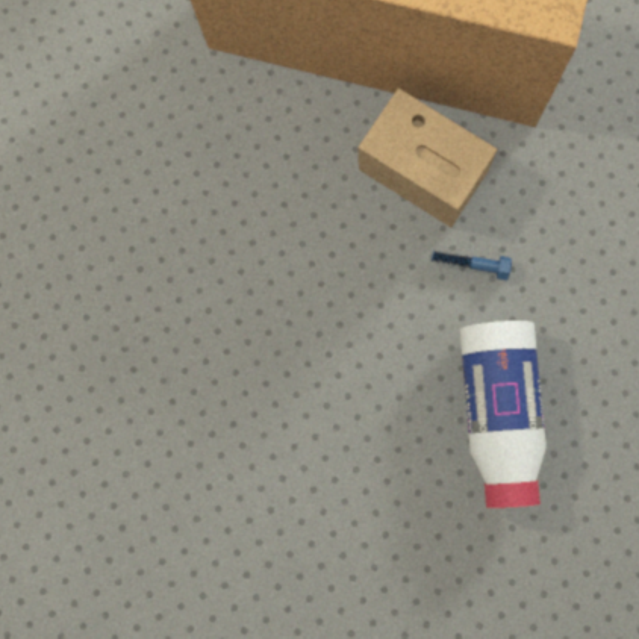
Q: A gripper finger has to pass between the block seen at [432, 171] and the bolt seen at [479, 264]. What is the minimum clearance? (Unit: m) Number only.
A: 0.015
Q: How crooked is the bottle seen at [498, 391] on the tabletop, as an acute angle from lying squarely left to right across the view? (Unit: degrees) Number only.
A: 87
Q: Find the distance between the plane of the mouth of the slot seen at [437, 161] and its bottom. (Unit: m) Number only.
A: 0.004
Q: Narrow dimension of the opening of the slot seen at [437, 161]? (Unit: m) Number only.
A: 0.008
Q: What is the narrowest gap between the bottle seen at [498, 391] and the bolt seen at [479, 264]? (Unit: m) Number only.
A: 0.029
